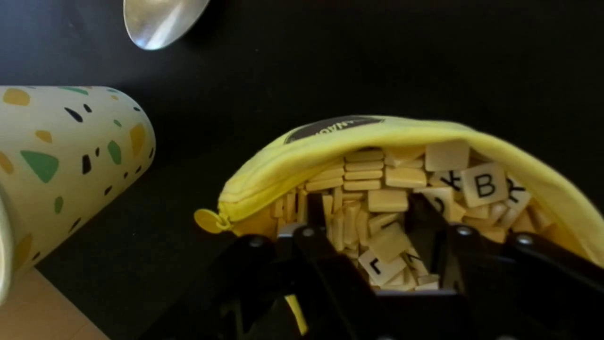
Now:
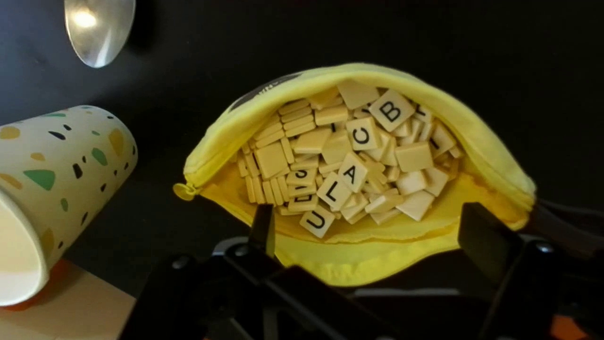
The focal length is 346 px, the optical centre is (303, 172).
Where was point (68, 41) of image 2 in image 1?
[120, 11]
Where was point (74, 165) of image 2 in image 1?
[85, 157]
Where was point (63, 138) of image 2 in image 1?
[80, 120]
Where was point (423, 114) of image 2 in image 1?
[514, 199]
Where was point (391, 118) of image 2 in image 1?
[482, 193]
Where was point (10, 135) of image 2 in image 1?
[17, 100]
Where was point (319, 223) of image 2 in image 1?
hidden
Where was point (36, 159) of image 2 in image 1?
[41, 138]
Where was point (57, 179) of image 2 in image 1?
[59, 170]
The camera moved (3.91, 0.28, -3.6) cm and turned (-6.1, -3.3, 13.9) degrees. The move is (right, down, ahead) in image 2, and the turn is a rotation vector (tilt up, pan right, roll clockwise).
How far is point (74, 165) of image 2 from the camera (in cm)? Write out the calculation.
Same point in image 1: (85, 157)
Lens distortion: small
Without the rotation = (85, 157) rotated by (6.1, 3.3, -13.9) degrees = (110, 170)
Parallax in x = 110 - 74 = 36 px
Pixels from centre = 110 - 303 = -193 px
Depth = (focal length * move right - pixels from centre * move ahead) / parallax = (346 * 3.91 - (-193) * (-3.6)) / 36 = (1352.86 - 694.8) / 36 = 658.06 / 36 = 18.3 cm
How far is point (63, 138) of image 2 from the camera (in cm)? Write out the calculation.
Same point in image 1: (80, 120)
Lens distortion: small
Without the rotation = (80, 120) rotated by (6.1, 3.3, -13.9) degrees = (94, 137)
Parallax in x = 94 - 63 = 31 px
Pixels from centre = 94 - 303 = -209 px
Depth = (focal length * move right - pixels from centre * move ahead) / parallax = (346 * 3.91 - (-209) * (-3.6)) / 31 = (1352.86 - 752.4) / 31 = 600.46 / 31 = 19.4 cm
